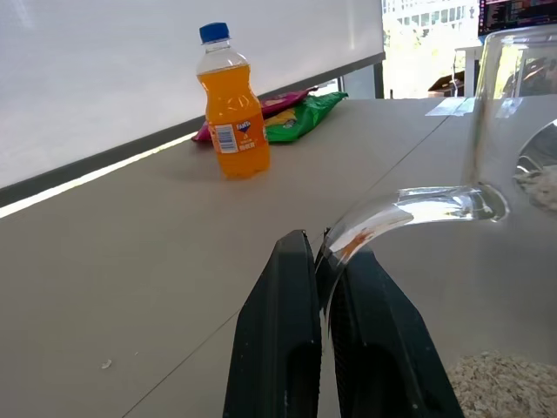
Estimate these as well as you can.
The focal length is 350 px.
[INFO] the orange bottle camera depth (cm): 37.4
